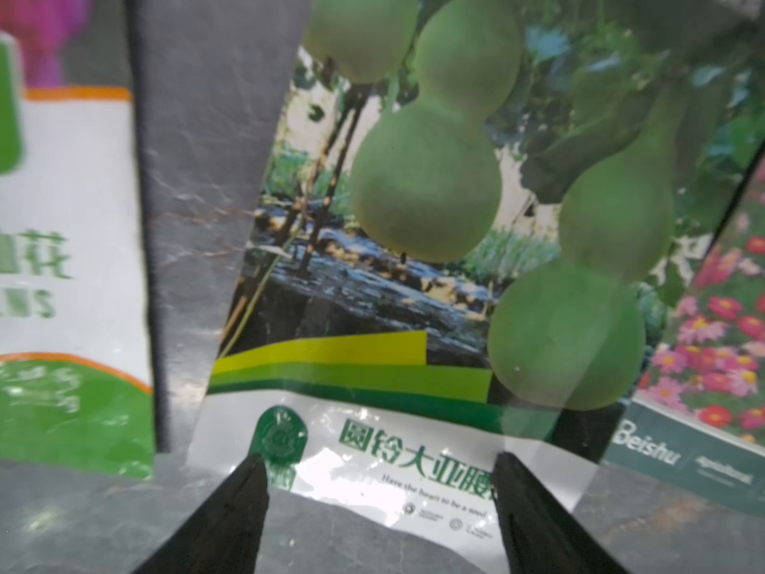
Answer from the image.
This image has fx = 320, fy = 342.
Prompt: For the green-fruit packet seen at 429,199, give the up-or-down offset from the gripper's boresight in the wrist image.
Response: Up by 2.7 inches

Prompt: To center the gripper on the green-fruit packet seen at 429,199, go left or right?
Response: Right

